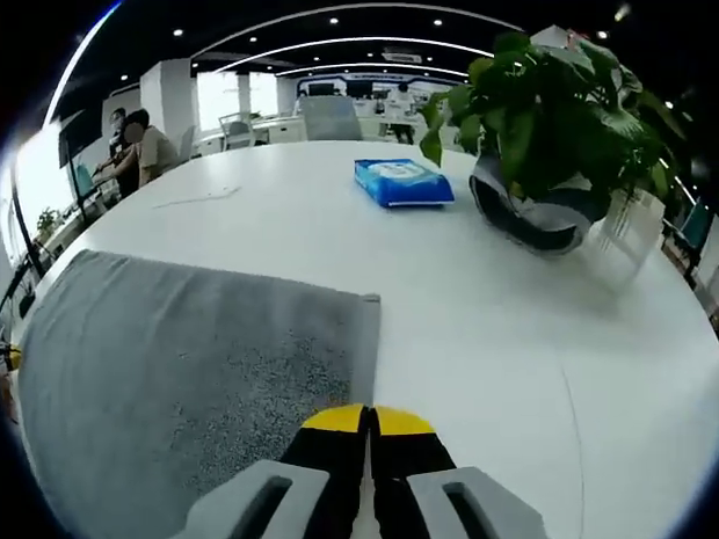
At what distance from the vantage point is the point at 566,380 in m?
0.114

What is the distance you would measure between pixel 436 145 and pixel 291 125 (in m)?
2.541

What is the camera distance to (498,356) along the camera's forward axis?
0.452ft

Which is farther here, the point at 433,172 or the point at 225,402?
the point at 433,172

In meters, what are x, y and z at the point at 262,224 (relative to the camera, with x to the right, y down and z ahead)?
(-0.120, -0.058, 0.285)

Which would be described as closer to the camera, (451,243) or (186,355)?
(186,355)

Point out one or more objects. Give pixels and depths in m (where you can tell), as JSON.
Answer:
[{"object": "potted plant", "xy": [552, 122]}, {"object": "blue packet", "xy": [404, 181], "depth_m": 0.305}]

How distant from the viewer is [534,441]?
0.286 feet

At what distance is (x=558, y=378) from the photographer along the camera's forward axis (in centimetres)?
11.7

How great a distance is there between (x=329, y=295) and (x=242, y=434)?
117mm

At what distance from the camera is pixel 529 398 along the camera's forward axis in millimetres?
110

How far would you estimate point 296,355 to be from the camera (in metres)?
0.140

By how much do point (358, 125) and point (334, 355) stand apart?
180.2 centimetres

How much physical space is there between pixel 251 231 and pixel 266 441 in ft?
0.777

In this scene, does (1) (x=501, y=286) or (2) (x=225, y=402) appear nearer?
(2) (x=225, y=402)

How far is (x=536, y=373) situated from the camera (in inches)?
4.84

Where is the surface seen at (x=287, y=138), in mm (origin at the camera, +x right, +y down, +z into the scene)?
(-792, -1453, 2334)

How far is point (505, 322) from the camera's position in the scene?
0.526 ft
